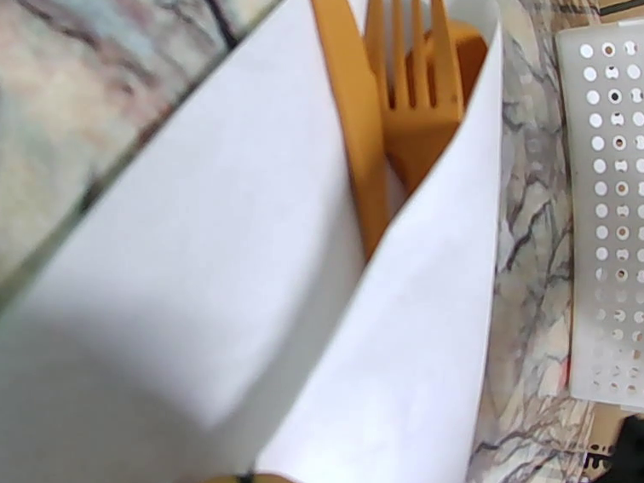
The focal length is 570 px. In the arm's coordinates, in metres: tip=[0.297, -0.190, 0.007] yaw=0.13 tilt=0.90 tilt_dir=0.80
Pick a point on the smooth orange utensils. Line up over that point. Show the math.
Smooth orange utensils: pixel (397, 86)
Going straight down, the gripper lands at: (210, 476)
Error right in the picture ≈ 0.048 m
Error up in the picture ≈ 0.075 m
Picture right, in the arm's axes = (cos(yaw), sin(yaw)) = (cos(0.13), sin(0.13)) = (0.992, 0.130)
Picture up, in the arm's axes = (-sin(yaw), cos(yaw)) = (-0.130, 0.992)
Move = error right × picture right + error up × picture up = 0.048 × (0.992, 0.130) + 0.075 × (-0.130, 0.992) = (0.038, 0.081) m
New position = tip + move = (0.297, -0.190) + (0.038, 0.081) = (0.335, -0.109) m
Distance to move = √(0.038² + 0.081²) = 0.089 m
Lined up before the move (within 0.02 m)? 0.089 ≥ 0.02, so no
